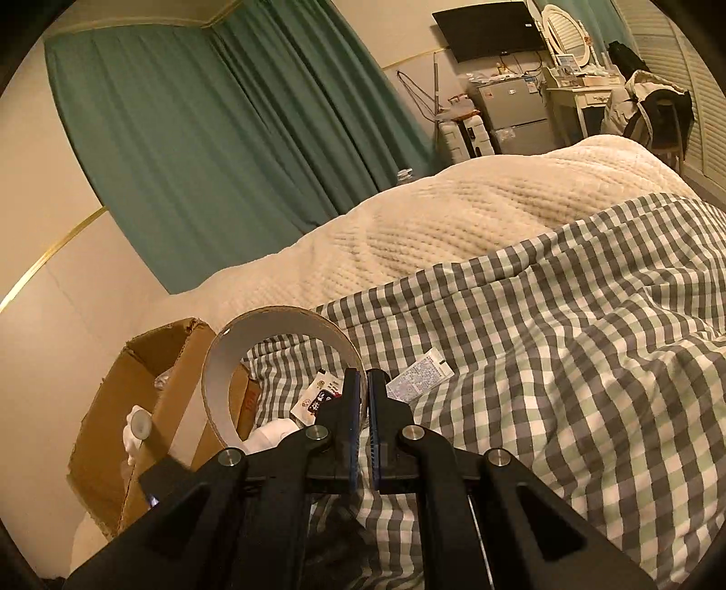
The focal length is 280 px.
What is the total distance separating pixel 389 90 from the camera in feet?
4.920

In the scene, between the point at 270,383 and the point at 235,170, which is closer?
the point at 270,383

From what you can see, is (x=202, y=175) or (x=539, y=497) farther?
(x=202, y=175)

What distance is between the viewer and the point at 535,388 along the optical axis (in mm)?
151

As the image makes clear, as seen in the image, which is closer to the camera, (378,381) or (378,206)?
(378,381)

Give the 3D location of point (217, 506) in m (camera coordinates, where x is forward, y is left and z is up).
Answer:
(0.047, 0.035, -0.048)

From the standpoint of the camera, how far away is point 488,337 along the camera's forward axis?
0.754 ft

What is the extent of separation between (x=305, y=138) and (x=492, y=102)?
138.8 centimetres

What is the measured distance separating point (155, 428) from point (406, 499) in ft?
0.743

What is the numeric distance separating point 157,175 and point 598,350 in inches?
56.17

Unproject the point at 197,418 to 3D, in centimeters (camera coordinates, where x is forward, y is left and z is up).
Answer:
(24.1, 17.6, -12.0)

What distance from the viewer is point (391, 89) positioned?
1495 millimetres

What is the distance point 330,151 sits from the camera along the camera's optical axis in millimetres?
1929

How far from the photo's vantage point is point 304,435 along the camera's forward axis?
77 mm

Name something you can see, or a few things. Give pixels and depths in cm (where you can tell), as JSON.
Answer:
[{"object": "wide cardboard ring", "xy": [272, 318]}, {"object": "cream blanket", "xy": [453, 213], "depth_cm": 29.5}, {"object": "open cardboard box", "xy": [137, 408]}]

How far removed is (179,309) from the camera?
67.6cm

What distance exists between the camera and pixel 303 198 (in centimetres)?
189.7

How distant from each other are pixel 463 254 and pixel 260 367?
0.990ft
